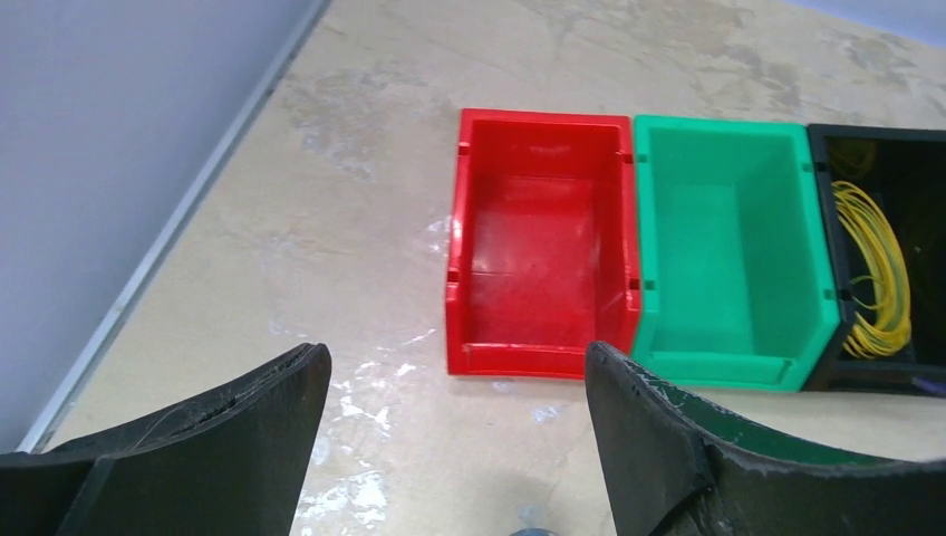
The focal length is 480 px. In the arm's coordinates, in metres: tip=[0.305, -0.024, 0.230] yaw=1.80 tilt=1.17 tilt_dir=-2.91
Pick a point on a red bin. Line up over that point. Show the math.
Red bin: at (541, 268)
Going straight down, the gripper lands at: (464, 406)
Offset right in the picture ~ 0.060 m
Offset up in the picture ~ 0.106 m
Picture right, in the arm's axes = (cos(yaw), sin(yaw)) = (cos(1.80), sin(1.80)) = (-0.227, 0.974)
Picture up, in the arm's axes = (-sin(yaw), cos(yaw)) = (-0.974, -0.227)
Move = offset right * picture right + offset up * picture up = 0.060 * (-0.227, 0.974) + 0.106 * (-0.974, -0.227) = (-0.117, 0.034) m
New position = tip + move = (0.305, -0.024) + (-0.117, 0.034) = (0.188, 0.010) m
Distance to move = sqrt((-0.117)**2 + 0.034**2) = 0.122 m
Lined up to begin with (within 0.02 m)? 0.122 >= 0.02, so no
